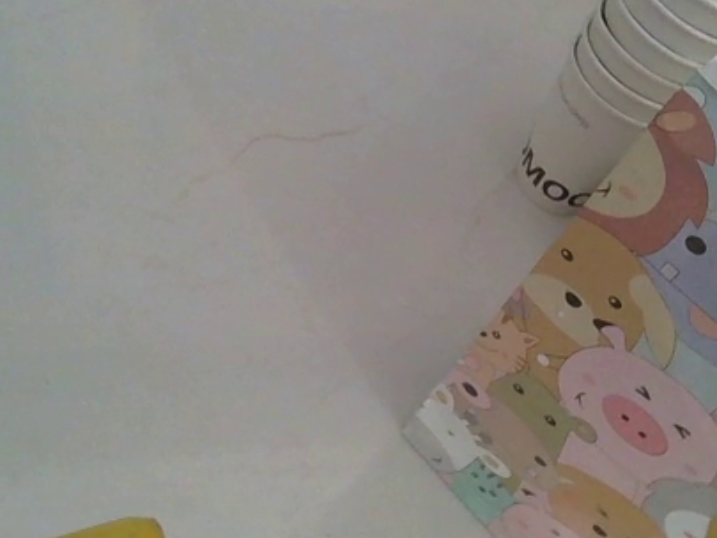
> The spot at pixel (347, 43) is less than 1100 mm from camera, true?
yes
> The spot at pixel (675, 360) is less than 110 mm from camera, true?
no
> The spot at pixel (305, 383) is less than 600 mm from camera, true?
yes
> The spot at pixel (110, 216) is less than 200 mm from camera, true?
no
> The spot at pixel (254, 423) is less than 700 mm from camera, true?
yes
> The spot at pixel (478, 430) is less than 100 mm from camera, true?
no
